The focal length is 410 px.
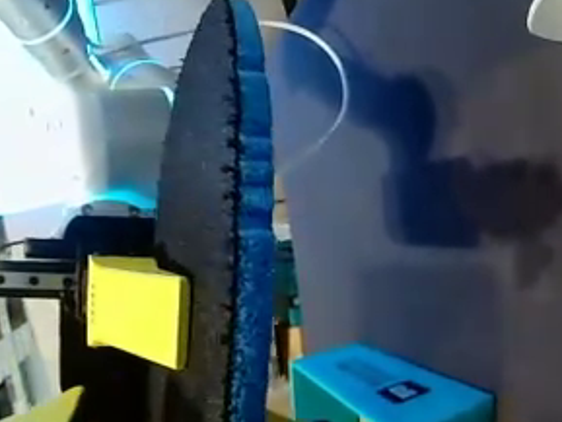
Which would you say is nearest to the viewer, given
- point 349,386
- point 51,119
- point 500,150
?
point 500,150

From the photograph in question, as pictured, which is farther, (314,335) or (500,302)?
(314,335)

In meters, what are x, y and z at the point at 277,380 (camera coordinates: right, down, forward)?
(0.016, 0.815, 1.902)

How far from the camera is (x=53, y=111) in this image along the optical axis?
145.3 cm

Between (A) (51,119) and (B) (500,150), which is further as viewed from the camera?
(A) (51,119)

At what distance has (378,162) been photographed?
0.617 metres

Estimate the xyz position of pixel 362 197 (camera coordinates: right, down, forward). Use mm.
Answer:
(137, -23, 676)

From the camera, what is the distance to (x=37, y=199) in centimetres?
156.6

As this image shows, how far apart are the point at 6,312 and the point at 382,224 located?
6728 mm

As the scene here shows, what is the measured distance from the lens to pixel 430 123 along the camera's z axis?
48.4 centimetres

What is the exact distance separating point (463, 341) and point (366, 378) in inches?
6.15

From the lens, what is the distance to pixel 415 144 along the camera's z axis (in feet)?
1.710

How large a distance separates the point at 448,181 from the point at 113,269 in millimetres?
449

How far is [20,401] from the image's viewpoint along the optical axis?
5238 mm

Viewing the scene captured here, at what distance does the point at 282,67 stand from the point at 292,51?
73 mm

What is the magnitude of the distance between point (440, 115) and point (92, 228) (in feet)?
1.374

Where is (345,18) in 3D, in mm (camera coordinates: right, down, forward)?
(120, -301, 605)

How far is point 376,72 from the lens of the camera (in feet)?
1.865

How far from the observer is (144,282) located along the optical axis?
95 millimetres

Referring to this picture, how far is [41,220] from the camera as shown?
194.7 centimetres

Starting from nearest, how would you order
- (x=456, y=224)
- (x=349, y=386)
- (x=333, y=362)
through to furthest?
1. (x=456, y=224)
2. (x=349, y=386)
3. (x=333, y=362)

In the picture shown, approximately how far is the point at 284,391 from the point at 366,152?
157.7 cm

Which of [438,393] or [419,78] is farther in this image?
[419,78]
